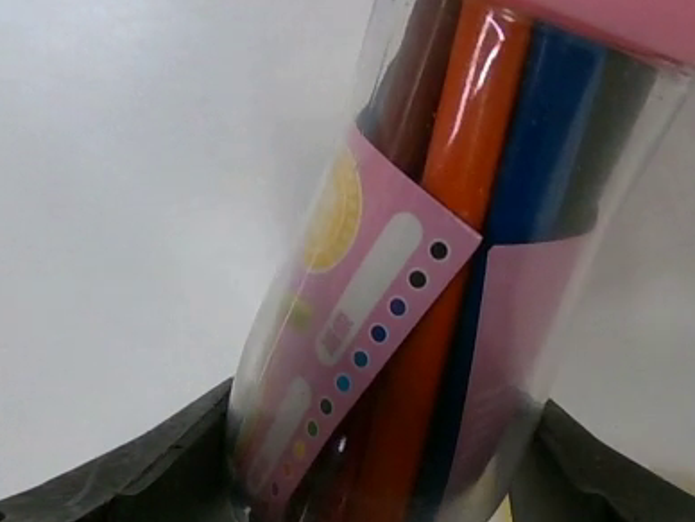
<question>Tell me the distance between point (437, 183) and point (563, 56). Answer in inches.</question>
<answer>around 0.8 inches</answer>
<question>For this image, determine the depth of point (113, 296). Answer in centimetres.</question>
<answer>around 18.1 centimetres</answer>
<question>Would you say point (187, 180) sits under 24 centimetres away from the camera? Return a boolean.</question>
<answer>true</answer>
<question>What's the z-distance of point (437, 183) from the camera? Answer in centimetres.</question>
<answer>around 8.2 centimetres</answer>
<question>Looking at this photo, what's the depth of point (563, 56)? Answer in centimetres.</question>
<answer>around 7.5 centimetres</answer>
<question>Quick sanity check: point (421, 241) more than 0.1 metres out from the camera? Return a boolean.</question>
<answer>false</answer>
